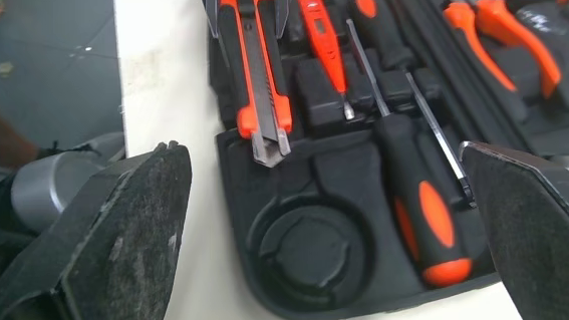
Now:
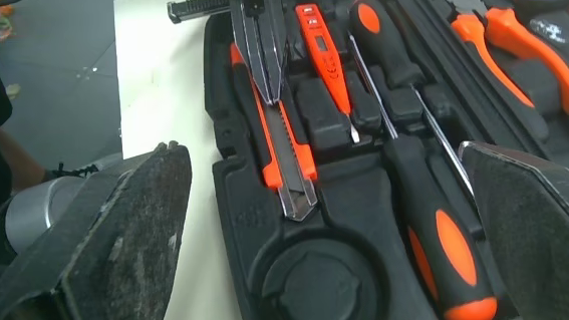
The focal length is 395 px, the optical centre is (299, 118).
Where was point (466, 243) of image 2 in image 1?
[446, 211]
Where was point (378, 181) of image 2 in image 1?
[369, 154]
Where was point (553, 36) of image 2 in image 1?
[538, 26]
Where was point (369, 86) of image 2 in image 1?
[364, 68]
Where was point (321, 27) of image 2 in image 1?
[320, 10]
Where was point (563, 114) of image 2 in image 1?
[542, 99]
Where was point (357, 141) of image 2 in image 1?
[351, 118]
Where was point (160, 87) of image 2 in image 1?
[163, 64]
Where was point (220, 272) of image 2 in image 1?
[220, 234]
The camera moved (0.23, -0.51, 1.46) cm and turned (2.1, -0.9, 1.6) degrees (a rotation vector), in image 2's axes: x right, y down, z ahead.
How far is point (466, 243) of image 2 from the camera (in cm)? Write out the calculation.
Match in image 1: (446, 211)
Lens distortion: small
With the camera's turn undone = (446, 211) rotated by (-2.1, 0.9, -1.6) degrees = (457, 223)
Disparity in y = 223 - 243 = -20 px
Pixels from centre = 223 - 118 = 105 px
Depth = (focal length · move down - pixels from centre · move ahead) / disparity = (395 · (-0.51) - 105 · 1.46) / (-20) = (-201.45 - 153.3) / (-20) = -354.75 / (-20) = 17.7 cm
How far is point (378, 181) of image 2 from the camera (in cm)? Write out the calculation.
Match in image 1: (369, 154)
Lens distortion: small
With the camera's turn undone = (369, 154) rotated by (-2.1, 0.9, -1.6) degrees = (377, 167)
Disparity in y = 167 - 181 = -14 px
Pixels from centre = 167 - 118 = 49 px
Depth = (focal length · move down - pixels from centre · move ahead) / disparity = (395 · (-0.51) - 49 · 1.46) / (-14) = (-201.45 - 71.54) / (-14) = -272.99 / (-14) = 19.5 cm
